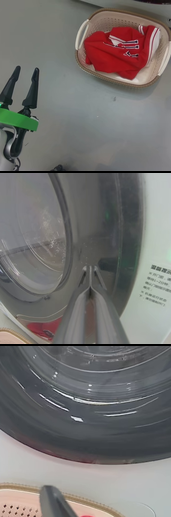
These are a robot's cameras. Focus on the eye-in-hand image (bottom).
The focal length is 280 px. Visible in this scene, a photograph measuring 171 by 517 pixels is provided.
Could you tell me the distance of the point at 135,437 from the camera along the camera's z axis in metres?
0.442

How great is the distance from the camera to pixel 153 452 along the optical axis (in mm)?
441

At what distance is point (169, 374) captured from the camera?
435 millimetres

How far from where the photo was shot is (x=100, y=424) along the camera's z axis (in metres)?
0.441

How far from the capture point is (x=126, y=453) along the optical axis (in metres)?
0.443
